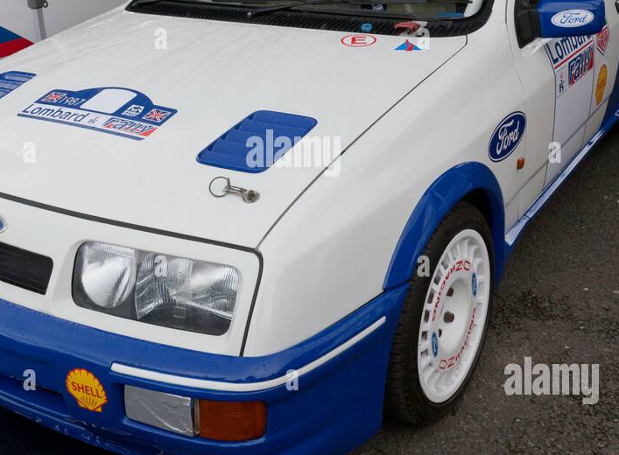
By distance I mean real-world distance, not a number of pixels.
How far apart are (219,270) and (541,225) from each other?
2.47 m

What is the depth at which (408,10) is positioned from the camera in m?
2.82

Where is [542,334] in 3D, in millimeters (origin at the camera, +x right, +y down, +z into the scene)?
(869, 399, 3068)

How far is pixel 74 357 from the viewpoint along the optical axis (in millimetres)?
1883

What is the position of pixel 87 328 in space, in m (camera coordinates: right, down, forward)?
(-0.52, 0.24, 1.91)

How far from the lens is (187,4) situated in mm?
3203

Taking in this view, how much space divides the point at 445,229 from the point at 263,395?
31.0 inches

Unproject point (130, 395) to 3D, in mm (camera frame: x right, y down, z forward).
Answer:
(-411, 383, 1865)

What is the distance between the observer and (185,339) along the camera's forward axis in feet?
6.02

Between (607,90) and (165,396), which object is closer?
(165,396)

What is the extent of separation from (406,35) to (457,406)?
123 centimetres

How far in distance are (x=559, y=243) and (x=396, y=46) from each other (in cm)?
157

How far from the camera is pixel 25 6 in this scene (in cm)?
461

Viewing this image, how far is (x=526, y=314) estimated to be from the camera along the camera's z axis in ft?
10.5

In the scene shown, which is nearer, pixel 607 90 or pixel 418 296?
pixel 418 296

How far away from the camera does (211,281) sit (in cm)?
185

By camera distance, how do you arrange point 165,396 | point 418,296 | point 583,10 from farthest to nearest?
point 583,10, point 418,296, point 165,396

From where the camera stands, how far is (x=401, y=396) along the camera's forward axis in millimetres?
2269

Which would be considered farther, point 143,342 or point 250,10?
point 250,10

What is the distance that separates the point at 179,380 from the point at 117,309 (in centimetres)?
26

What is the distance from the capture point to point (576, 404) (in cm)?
270

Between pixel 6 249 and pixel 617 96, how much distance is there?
3.10 metres

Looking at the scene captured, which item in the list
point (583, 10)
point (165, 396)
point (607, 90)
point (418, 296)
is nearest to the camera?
point (165, 396)
